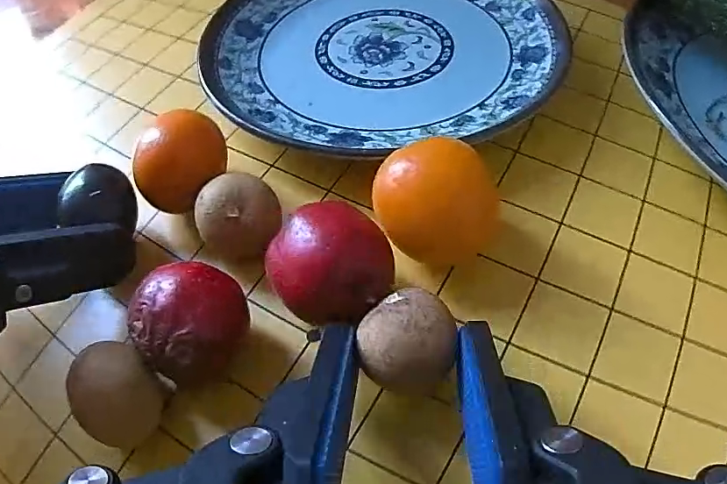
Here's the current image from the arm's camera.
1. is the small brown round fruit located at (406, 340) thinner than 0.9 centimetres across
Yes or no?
no
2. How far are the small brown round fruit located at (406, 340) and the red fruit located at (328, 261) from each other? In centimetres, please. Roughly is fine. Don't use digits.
three centimetres
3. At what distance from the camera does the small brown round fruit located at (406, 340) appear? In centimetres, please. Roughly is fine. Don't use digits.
eleven centimetres
